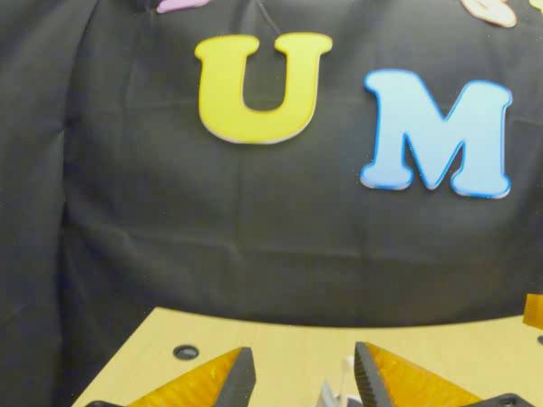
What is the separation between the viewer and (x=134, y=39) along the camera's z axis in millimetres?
737

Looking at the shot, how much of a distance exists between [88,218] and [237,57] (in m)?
0.739

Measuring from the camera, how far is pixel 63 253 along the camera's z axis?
856 millimetres

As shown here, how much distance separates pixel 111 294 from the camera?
2.862 feet

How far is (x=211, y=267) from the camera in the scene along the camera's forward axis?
2.504 feet

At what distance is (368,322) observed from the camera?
0.686 meters

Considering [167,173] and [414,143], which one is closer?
[414,143]

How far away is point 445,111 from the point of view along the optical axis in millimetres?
576

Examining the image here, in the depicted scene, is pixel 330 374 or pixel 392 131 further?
pixel 392 131

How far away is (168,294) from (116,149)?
1.723 feet

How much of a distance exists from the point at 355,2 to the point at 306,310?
3.172ft

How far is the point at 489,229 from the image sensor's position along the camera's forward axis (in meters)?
0.583

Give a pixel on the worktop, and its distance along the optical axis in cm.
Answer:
(496,373), 36.6 cm

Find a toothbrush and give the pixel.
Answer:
[345, 391]

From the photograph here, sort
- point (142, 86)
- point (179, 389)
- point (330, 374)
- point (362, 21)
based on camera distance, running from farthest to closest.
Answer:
point (142, 86) → point (362, 21) → point (330, 374) → point (179, 389)

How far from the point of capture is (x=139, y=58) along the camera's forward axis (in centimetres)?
73.9

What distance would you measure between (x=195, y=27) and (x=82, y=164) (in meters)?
0.612

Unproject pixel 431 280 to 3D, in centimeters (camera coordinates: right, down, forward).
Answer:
(40.3, 22.1, 63.4)

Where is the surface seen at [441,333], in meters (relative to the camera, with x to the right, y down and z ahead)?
(0.400, 0.352, 0.543)
